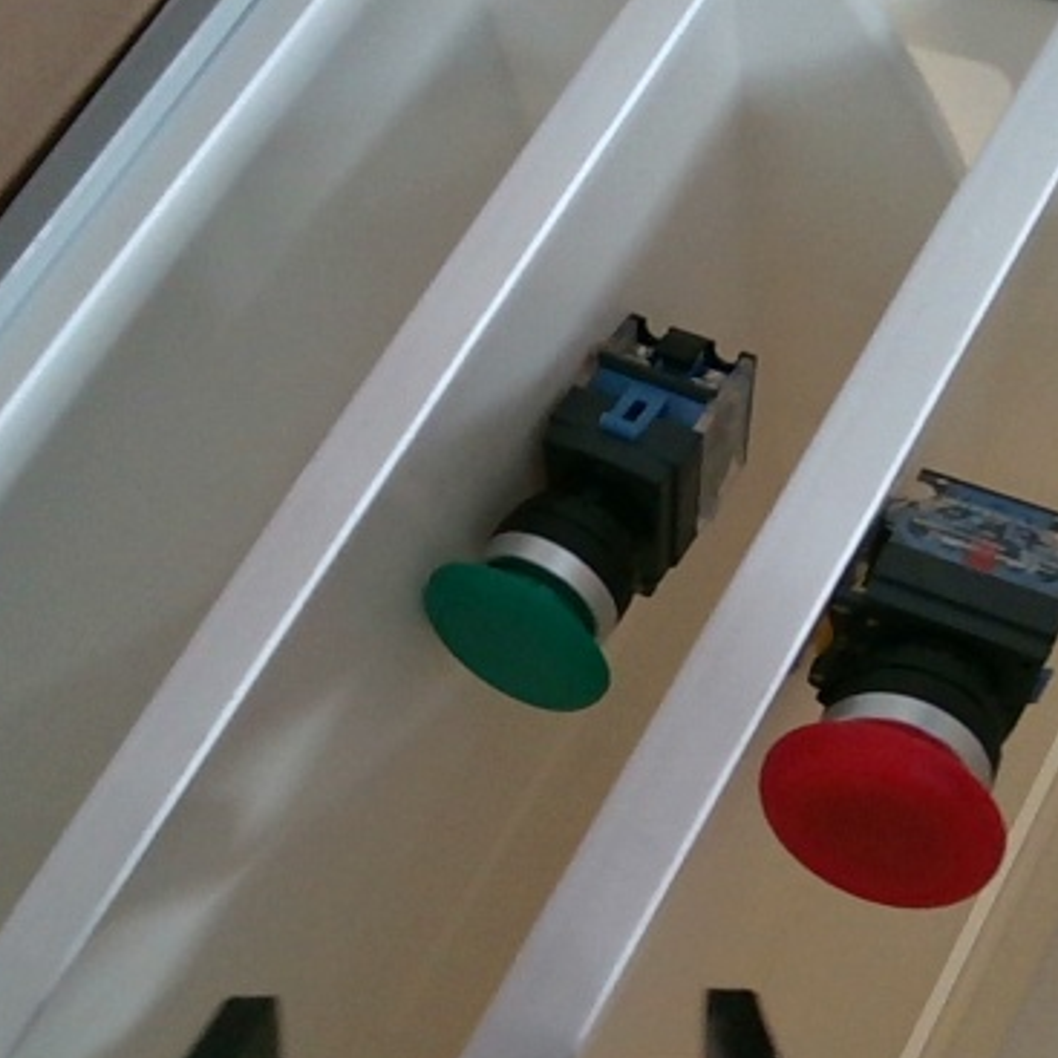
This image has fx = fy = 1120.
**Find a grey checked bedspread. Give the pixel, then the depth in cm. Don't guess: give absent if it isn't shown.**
absent

